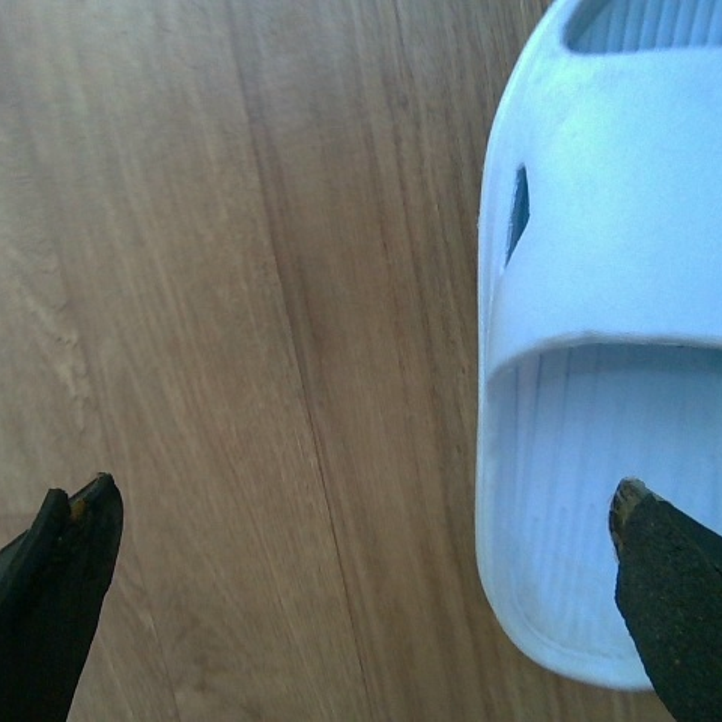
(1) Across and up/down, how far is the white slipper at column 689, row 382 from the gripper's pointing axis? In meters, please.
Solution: 0.115 to the right, 0.031 down
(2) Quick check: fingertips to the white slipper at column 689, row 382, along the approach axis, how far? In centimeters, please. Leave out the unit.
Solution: 8.7
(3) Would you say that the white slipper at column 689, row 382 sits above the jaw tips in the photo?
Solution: yes
